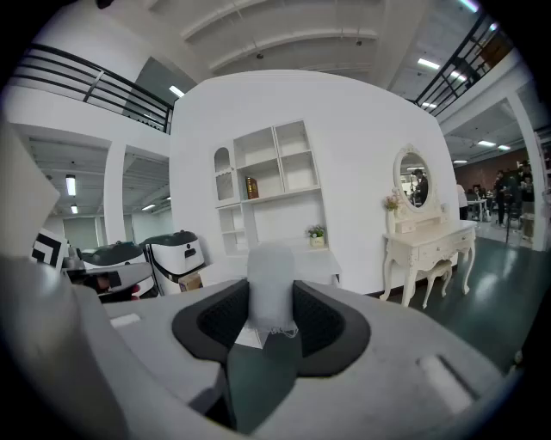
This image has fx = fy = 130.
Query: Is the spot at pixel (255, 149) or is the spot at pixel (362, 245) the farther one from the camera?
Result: the spot at pixel (255, 149)
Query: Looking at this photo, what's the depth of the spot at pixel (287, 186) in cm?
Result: 121.0 centimetres
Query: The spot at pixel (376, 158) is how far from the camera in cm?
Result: 101.4 centimetres
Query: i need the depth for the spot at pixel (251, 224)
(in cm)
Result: 126.2 centimetres
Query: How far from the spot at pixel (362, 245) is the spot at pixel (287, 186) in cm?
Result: 92.7 centimetres
